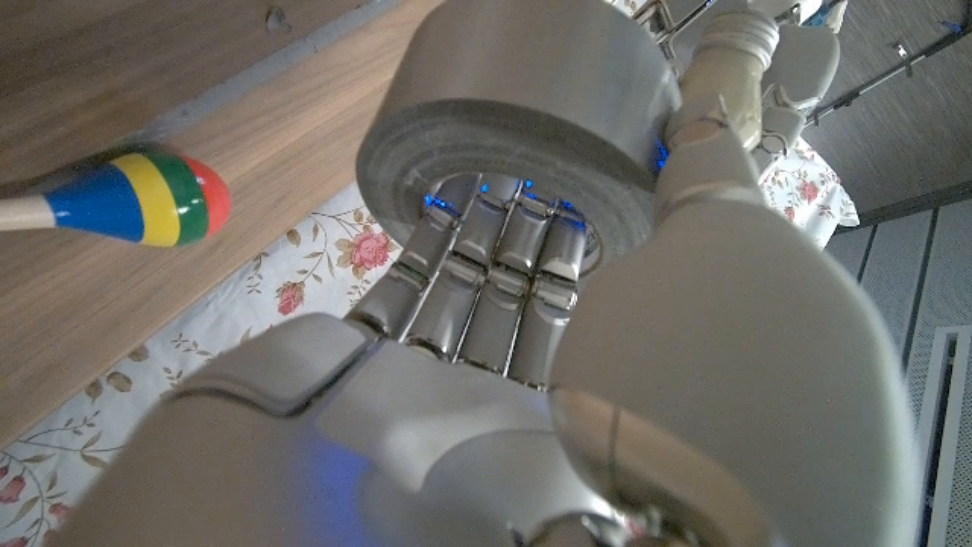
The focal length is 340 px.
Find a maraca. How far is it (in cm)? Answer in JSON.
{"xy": [114, 201], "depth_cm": 19.6}
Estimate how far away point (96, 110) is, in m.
0.19
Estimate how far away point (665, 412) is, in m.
0.04
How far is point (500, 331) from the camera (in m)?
0.11
